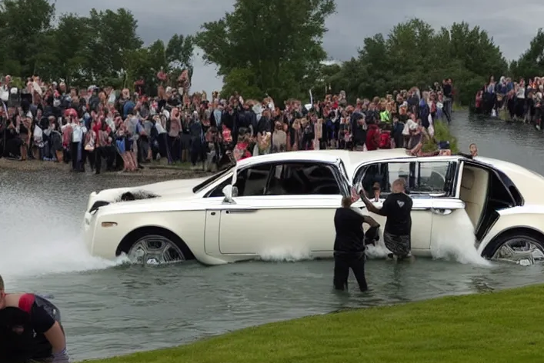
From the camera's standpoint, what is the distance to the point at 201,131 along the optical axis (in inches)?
1111

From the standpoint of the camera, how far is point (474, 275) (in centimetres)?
1283

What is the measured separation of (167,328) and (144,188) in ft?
14.1

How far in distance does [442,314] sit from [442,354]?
193 cm

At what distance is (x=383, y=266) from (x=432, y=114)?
22.0m

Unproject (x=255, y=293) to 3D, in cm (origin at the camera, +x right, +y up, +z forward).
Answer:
(-20, -139, 1209)

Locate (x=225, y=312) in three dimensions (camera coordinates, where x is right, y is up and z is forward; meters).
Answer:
(-0.53, -1.50, 11.14)

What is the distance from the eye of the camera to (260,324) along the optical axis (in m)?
10.5

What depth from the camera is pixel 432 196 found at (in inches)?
517

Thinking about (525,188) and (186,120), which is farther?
(186,120)

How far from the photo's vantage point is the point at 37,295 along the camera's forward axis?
7.10 m

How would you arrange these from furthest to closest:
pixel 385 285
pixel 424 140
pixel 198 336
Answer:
pixel 424 140, pixel 385 285, pixel 198 336

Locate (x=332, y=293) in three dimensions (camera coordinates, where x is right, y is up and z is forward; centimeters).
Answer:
(74, -138, 1197)

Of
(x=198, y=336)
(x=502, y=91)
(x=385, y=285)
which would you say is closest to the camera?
(x=198, y=336)

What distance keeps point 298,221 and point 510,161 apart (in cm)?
1656

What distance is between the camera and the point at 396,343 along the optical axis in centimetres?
865

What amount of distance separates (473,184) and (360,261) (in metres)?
2.88

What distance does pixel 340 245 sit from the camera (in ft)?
37.9

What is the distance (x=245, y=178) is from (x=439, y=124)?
71.5 feet

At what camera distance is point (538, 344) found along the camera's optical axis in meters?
8.35

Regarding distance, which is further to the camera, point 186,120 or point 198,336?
point 186,120

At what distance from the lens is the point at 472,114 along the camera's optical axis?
4412 cm

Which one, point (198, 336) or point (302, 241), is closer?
point (198, 336)
